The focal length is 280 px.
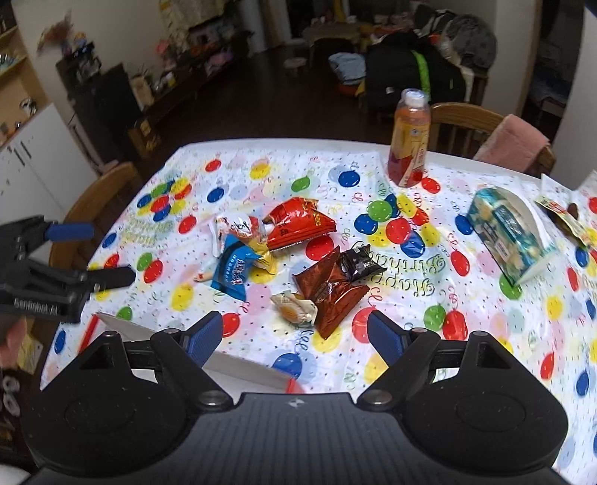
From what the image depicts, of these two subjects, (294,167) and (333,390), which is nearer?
(333,390)

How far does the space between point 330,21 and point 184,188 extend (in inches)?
167.07

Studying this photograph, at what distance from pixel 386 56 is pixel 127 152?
219.8 cm

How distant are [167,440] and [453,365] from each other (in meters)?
0.089

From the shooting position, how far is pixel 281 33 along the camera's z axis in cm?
376.9

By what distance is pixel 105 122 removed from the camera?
171.2cm

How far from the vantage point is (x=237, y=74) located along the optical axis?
3.142m

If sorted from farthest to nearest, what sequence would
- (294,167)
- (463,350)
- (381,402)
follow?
1. (294,167)
2. (463,350)
3. (381,402)

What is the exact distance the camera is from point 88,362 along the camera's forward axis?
0.203 ft

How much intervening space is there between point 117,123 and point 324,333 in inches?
96.16

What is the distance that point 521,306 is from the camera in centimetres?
32.4

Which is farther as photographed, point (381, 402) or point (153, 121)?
point (153, 121)

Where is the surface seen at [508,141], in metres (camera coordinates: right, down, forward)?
(0.649, -0.326, 0.619)

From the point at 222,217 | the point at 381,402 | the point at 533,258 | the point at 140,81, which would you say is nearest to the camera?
the point at 381,402

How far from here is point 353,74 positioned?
6.985ft

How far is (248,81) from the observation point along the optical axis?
2880mm

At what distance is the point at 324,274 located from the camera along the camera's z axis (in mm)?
371

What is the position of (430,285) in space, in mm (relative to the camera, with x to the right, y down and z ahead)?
(200, 55, 378)

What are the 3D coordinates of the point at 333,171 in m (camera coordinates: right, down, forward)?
(0.078, -0.158, 0.555)

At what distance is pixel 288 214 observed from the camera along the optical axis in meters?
0.417

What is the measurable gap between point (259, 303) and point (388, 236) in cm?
23.2

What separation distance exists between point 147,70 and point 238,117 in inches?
52.67

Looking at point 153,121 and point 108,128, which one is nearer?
point 108,128
